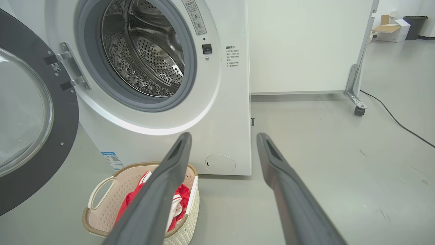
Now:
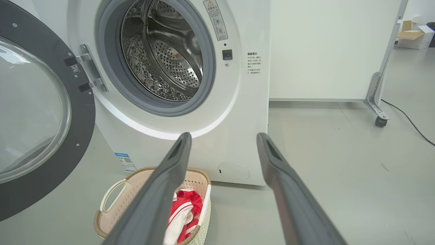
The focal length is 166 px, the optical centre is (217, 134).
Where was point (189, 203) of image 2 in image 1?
[178, 196]
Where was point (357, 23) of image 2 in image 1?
[334, 18]
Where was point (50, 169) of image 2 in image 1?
[35, 168]
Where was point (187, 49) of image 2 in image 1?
[171, 46]
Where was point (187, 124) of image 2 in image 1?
[172, 119]
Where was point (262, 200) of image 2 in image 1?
[249, 190]
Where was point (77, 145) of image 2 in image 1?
[61, 144]
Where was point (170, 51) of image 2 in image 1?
[154, 48]
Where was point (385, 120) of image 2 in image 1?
[363, 109]
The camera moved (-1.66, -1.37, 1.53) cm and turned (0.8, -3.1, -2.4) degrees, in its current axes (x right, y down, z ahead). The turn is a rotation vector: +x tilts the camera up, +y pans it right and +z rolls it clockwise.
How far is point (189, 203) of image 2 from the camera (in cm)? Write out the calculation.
Match in image 1: (178, 196)
Lens distortion: small
Without the rotation = (178, 196) rotated by (-0.8, 3.1, 2.4) degrees = (185, 196)
Parallax in y = 196 − 203 = -7 px, too small to triangulate
Depth ≈ 48.2 cm
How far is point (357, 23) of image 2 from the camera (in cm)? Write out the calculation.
Match in image 1: (334, 18)
Lens distortion: too large to triangulate
Depth ≈ 69.0 cm
